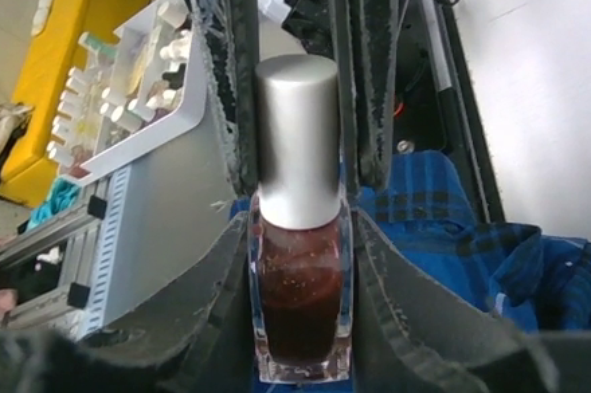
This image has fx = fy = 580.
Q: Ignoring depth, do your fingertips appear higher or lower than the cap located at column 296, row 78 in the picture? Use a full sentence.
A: The fingertips are lower in the picture.
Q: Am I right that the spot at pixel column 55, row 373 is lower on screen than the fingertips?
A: Yes.
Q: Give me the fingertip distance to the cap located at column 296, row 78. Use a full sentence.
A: Measured from the fingertips, the cap located at column 296, row 78 is 5.9 centimeters away.
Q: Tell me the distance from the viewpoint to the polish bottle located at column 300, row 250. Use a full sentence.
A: The estimated depth of the polish bottle located at column 300, row 250 from the camera is 11.1 centimeters.
